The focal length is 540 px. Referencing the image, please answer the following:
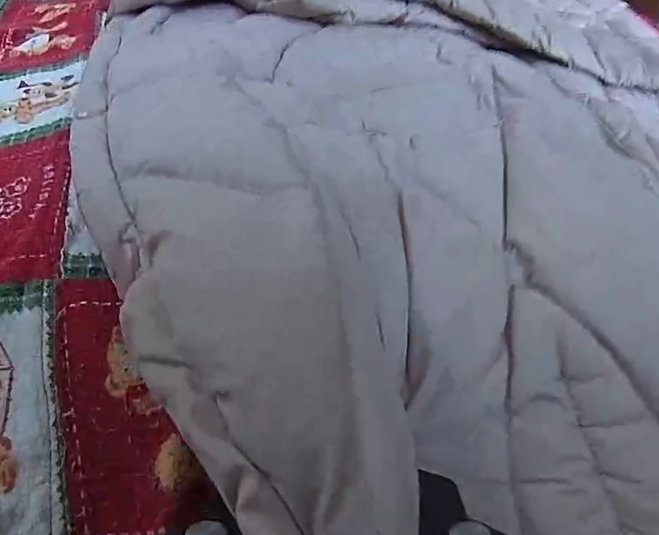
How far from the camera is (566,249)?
0.563 ft

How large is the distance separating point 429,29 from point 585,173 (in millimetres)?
138

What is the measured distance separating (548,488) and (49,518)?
13.1 centimetres

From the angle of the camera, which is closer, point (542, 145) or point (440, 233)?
point (440, 233)

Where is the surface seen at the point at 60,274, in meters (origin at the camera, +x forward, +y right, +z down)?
(0.166, -0.092, 0.002)

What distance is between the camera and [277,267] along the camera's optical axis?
11.6 centimetres

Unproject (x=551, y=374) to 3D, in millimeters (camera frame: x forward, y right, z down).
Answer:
(140, 63, 30)

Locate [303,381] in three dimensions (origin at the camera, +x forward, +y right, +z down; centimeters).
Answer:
(9.7, -0.5, 2.1)

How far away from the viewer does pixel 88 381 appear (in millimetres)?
144

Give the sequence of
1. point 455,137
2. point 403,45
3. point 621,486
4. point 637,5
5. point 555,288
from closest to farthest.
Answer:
point 621,486 < point 555,288 < point 455,137 < point 403,45 < point 637,5

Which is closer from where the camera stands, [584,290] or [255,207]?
[255,207]

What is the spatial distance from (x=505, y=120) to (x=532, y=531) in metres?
0.18

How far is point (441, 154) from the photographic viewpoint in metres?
0.20

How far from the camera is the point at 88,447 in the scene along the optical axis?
0.13 meters

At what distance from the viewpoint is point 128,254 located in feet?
0.44

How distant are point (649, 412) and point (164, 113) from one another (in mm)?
182

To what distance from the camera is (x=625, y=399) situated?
5.36 inches

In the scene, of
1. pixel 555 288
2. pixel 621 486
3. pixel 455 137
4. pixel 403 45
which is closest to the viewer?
pixel 621 486

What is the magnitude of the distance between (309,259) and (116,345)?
0.246 feet

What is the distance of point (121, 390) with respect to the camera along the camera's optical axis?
14.4 centimetres

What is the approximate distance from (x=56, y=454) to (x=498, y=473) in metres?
0.12

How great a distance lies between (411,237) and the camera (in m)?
0.16
